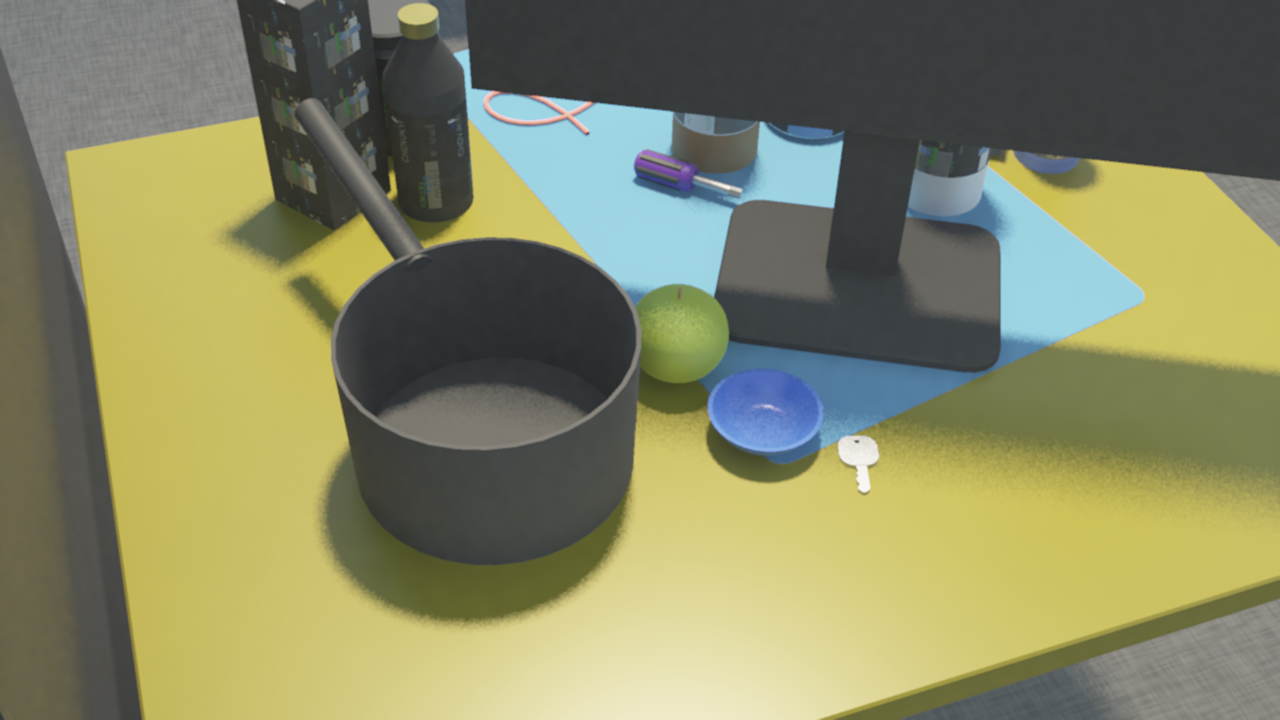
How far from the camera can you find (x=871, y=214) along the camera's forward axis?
113.3cm

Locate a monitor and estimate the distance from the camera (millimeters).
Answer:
(889, 101), 1050 millimeters

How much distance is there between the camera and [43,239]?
119.6cm

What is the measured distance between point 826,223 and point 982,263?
12.9 cm

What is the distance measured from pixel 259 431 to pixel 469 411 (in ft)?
0.49

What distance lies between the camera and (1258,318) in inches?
45.62

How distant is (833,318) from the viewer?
1134 millimetres

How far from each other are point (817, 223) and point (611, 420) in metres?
0.36

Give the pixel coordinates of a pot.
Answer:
(481, 382)

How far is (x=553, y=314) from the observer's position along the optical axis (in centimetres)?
106.7

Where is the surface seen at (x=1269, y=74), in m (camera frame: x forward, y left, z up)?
(0.986, -0.417, 0.189)

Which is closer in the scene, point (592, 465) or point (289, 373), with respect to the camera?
point (592, 465)

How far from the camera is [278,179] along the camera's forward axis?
4.004 ft

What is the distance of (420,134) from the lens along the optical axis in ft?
3.82

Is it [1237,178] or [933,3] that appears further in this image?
[1237,178]

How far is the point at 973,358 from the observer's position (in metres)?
1.10

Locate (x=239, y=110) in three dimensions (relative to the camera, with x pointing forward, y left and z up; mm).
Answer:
(2598, 700, 436)

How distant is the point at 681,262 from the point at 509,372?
184 mm

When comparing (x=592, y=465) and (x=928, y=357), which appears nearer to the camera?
(x=592, y=465)
